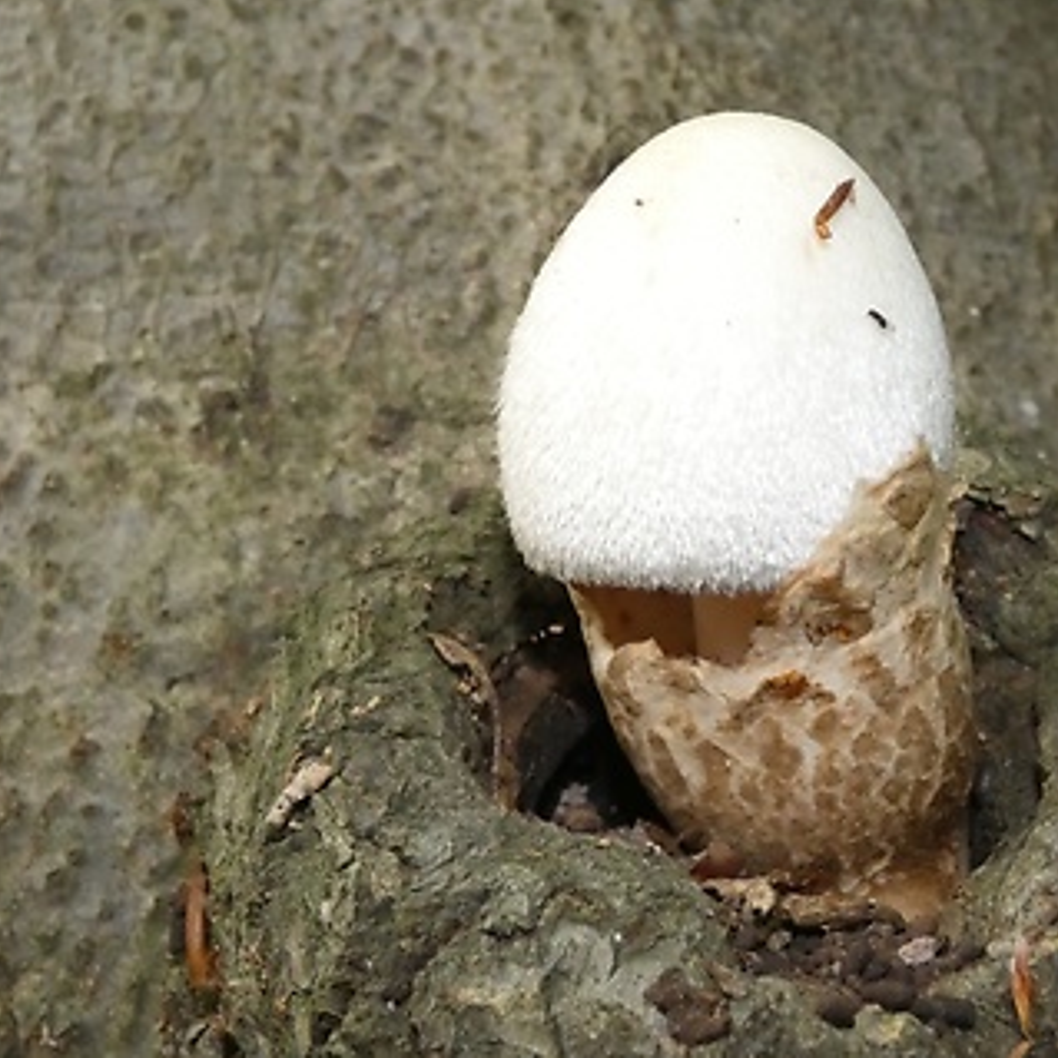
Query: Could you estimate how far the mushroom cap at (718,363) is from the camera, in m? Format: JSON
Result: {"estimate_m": 0.346}
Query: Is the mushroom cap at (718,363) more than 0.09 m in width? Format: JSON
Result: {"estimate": false}
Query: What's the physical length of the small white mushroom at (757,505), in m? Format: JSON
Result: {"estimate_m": 0.091}
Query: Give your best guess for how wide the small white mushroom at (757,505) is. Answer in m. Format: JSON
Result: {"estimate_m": 0.050}
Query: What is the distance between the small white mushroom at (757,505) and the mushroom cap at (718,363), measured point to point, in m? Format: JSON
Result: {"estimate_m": 0.017}
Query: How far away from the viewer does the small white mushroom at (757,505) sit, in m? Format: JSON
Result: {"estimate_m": 0.349}
